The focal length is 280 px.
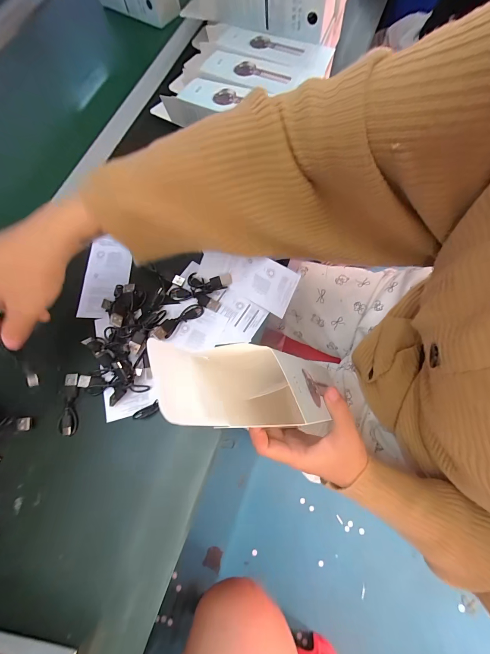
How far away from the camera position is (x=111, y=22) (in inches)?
21.89

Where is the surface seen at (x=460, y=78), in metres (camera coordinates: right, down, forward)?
(0.125, -0.144, 0.162)

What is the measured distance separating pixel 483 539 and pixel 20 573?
1.390ft

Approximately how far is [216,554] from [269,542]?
0.169 meters

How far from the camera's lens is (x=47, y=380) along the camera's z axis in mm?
308

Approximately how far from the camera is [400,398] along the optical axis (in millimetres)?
361

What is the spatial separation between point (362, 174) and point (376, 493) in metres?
0.300

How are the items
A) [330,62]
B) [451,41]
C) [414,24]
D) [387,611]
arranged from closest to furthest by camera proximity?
[451,41] → [330,62] → [414,24] → [387,611]

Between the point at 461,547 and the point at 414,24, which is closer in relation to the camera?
the point at 461,547

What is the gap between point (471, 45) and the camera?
156 millimetres

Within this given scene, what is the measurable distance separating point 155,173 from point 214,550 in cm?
104.1

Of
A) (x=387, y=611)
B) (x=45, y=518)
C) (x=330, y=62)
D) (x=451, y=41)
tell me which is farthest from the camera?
(x=387, y=611)

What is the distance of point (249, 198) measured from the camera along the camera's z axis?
251 millimetres

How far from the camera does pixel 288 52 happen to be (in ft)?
1.302

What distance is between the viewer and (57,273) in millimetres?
225

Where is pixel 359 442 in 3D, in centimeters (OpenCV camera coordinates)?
(11.0, 11.1, 26.9)

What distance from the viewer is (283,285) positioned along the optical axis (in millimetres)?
307

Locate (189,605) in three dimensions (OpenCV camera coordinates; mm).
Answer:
(-170, 845, 853)

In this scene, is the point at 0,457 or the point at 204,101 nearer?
the point at 0,457

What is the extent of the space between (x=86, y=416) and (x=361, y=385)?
1.140 feet

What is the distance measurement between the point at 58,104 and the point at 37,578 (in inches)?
40.46

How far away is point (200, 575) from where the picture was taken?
0.848m

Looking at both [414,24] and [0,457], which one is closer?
[0,457]
